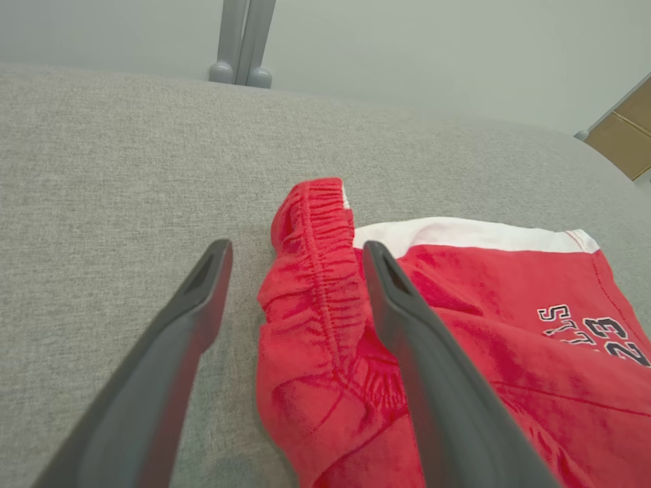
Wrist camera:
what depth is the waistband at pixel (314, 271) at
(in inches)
4.6 in
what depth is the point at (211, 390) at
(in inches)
5.1 in
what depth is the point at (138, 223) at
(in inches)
6.2 in
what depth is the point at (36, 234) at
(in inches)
5.4 in
